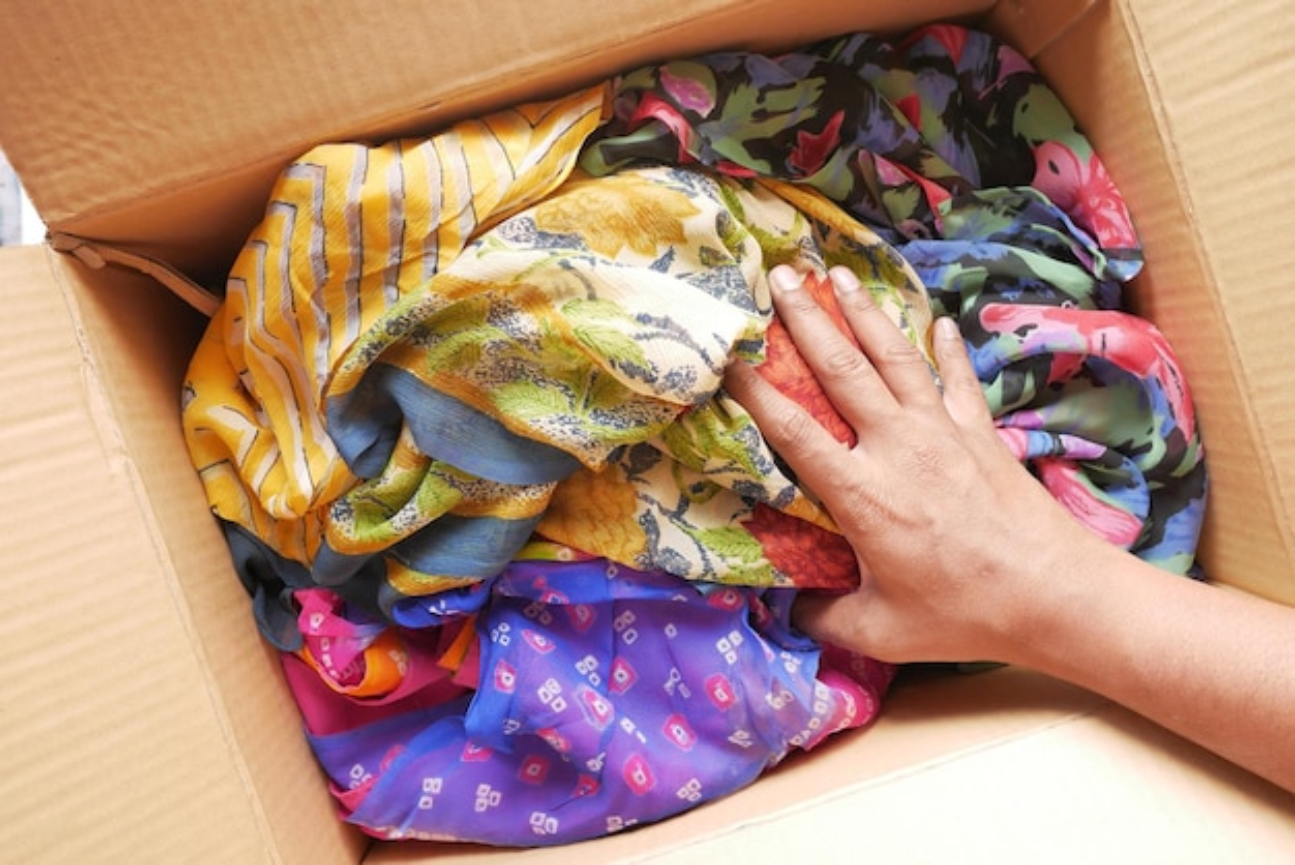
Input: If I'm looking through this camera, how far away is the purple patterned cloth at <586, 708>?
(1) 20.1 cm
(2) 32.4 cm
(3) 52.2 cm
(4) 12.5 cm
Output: 3
